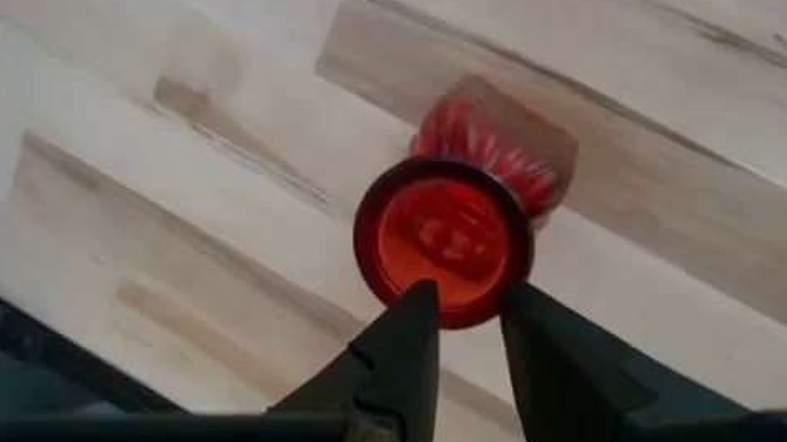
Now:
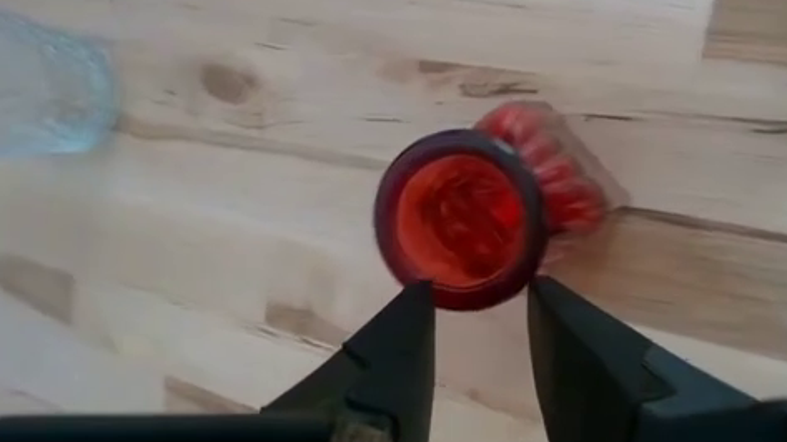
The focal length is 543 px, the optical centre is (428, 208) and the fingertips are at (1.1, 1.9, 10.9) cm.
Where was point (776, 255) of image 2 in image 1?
[670, 153]
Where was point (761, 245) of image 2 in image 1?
[662, 141]
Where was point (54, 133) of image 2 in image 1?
out of view
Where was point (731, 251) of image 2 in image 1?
[634, 141]
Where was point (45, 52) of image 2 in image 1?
out of view
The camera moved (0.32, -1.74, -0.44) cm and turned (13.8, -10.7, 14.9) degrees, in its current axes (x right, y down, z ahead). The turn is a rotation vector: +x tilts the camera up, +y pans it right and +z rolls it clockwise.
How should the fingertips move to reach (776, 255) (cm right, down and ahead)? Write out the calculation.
Same point in image 1: (670, 153)
Lens distortion: small
Corrected for the turn = (670, 153) rotated by (-13.8, 10.7, -14.9) degrees = (792, 204)
Shift in y = 204 − 255 = -51 px
Pixels from centre = 204 − 208 = -4 px
Depth = (focal length × move down − pixels from centre × move ahead) / shift = (543 × (-1.74) − (-4) × (-0.44)) / (-51) = (-944.82 − 1.76) / (-51) = -946.58 / (-51) = 18.6 cm
Right of the camera = (x − centre x) × depth / focal length = (776 − 428) × 18.6 / 543 = 11.9 cm
Down from the camera = (y − centre y) × depth / focal length = (255 − 208) × 18.6 / 543 = 1.6 cm
From the fingertips = (right, down, depth) − fingertips = (11.9, 1.6, 18.6) − (1.1, 1.9, 10.9) = (10.8, -0.3, 7.7) cm
Between the fingers? no
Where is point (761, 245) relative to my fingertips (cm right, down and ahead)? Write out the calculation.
Same point in image 1: (662, 141)
Lens distortion: small
Corrected for the turn = (662, 141) rotated by (-13.8, 10.7, -14.9) degrees = (778, 194)
Shift in y = 194 − 245 = -51 px
Pixels from centre = 194 − 208 = -14 px
Depth = (focal length × move down − pixels from centre × move ahead) / shift = (543 × (-1.74) − (-14) × (-0.44)) / (-51) = (-944.82 − 6.16) / (-51) = -950.98 / (-51) = 18.6 cm
Right of the camera = (x − centre x) × depth / focal length = (761 − 428) × 18.6 / 543 = 11.4 cm
Down from the camera = (y − centre y) × depth / focal length = (245 − 208) × 18.6 / 543 = 1.3 cm
From the fingertips = (right, down, depth) − fingertips = (11.4, 1.3, 18.6) − (1.1, 1.9, 10.9) = (10.3, -0.6, 7.7) cm
Between the fingers? no
